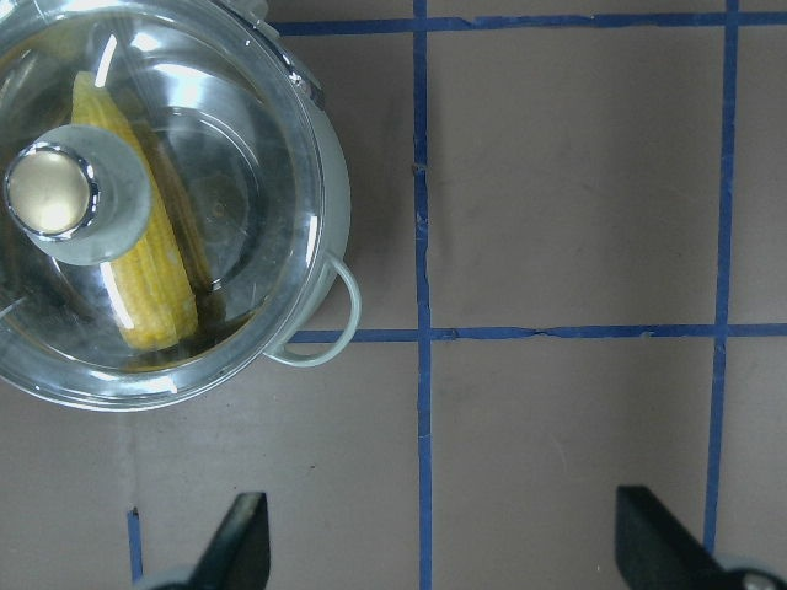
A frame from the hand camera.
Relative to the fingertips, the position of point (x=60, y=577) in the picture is lower.
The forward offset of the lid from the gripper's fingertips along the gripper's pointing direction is 257 millimetres.
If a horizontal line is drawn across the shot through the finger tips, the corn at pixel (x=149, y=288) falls above it.
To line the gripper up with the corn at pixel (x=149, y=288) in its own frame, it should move 165 millimetres left and 45 millimetres up.
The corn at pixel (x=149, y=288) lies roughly 261 millimetres from the fingertips.
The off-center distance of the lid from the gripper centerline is 179 millimetres left.
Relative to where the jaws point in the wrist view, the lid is 119 millimetres up.
